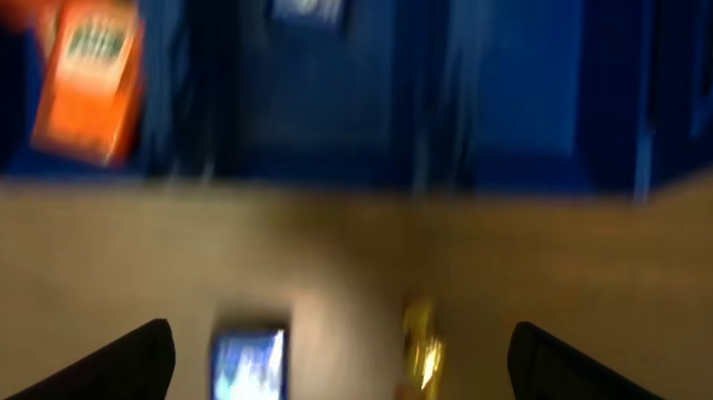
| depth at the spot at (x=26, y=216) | 19.4 centimetres |
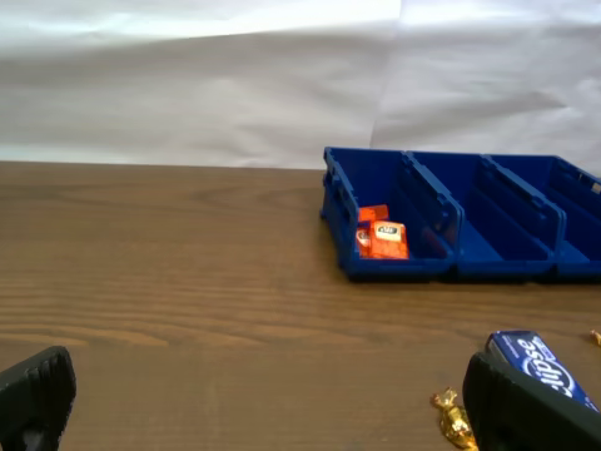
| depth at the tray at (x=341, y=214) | 42.1 centimetres |
